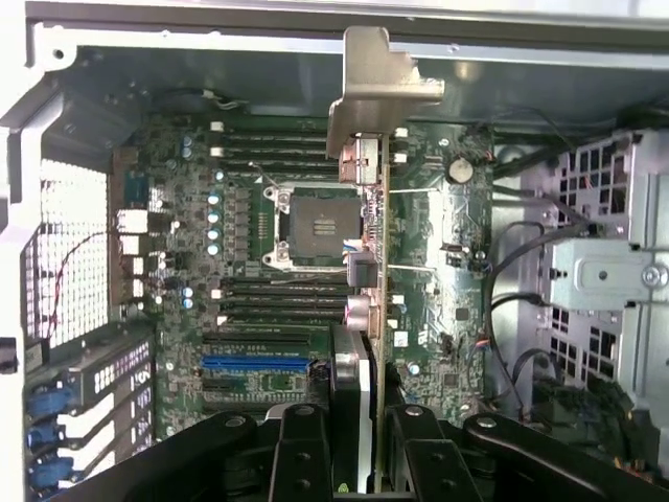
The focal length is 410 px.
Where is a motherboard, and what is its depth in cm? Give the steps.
Location: (261, 222)
Opposite edges: (125, 275), (485, 272)
Size in pixels = √((485 − 125)² + (275 − 272)²) = 360 px
Actual size ≈ 29.8 cm
Depth = focal length × actual size ÷ size in pixels = 410 × 29.8 ÷ 360 = 33.9 cm
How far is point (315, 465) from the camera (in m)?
0.079
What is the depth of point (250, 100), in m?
0.309
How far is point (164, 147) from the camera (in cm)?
34.0
